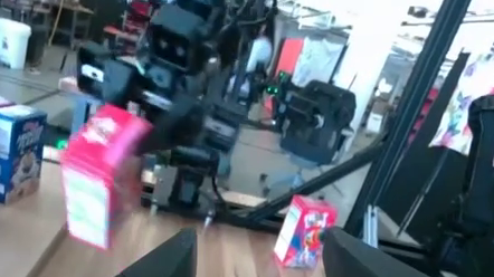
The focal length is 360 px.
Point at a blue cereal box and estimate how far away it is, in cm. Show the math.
Position in the image: (12, 129)
Endpoints: (8, 203), (15, 105)
Size in the image = sqrt((15 - 8)^2 + (203 - 105)^2) = 98 px
True size: about 13.4 cm
Depth = focal length * true size / size in the image = 360 * 13.4 / 98 = 49.2 cm
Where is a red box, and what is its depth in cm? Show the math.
Position in the image: (311, 218)
Endpoints: (290, 266), (318, 200)
Size in the image = sqrt((318 - 290)^2 + (266 - 200)^2) = 72 px
True size: about 12.7 cm
Depth = focal length * true size / size in the image = 360 * 12.7 / 72 = 63.5 cm
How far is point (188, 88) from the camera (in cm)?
36.1
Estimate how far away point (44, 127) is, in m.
0.526
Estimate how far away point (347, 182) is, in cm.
74.6
